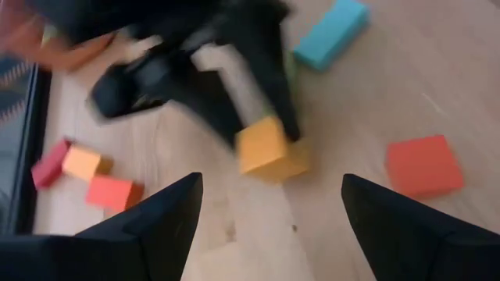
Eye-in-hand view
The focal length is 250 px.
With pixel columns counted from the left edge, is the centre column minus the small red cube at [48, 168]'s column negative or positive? positive
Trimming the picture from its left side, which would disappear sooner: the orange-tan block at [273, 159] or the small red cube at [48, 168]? the small red cube
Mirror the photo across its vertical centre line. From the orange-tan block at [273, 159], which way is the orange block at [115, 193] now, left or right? right
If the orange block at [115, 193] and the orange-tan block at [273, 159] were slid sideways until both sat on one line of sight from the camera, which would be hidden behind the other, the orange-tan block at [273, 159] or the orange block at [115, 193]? the orange block
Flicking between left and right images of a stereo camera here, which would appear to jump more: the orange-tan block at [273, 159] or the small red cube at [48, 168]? the orange-tan block
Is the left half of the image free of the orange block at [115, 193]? no
